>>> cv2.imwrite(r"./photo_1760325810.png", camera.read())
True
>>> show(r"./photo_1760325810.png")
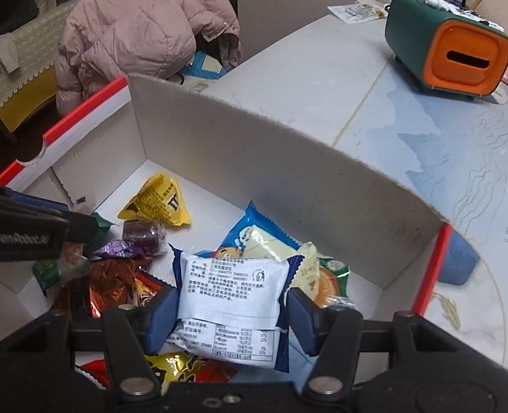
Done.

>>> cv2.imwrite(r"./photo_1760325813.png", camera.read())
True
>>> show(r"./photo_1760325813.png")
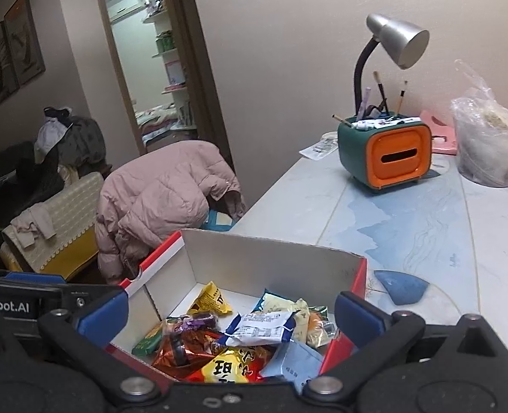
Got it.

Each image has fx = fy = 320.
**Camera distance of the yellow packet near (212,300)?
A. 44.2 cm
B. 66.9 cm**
A.

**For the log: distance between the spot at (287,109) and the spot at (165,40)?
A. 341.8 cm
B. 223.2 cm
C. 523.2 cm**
B.

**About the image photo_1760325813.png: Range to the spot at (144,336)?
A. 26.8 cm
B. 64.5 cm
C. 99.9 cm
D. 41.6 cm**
D.

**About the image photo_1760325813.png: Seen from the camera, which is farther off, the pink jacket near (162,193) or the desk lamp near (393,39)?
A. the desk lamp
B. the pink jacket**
B.

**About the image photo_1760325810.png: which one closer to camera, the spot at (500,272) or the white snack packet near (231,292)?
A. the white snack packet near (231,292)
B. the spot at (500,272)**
A.

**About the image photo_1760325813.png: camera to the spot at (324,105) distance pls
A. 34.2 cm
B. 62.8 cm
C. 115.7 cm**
C.

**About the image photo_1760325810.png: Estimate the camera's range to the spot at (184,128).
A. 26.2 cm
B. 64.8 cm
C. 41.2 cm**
A.

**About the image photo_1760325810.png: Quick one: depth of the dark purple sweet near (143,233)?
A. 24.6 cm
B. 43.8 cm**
A.

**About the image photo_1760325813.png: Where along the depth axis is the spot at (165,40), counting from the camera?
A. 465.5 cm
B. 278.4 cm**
B.

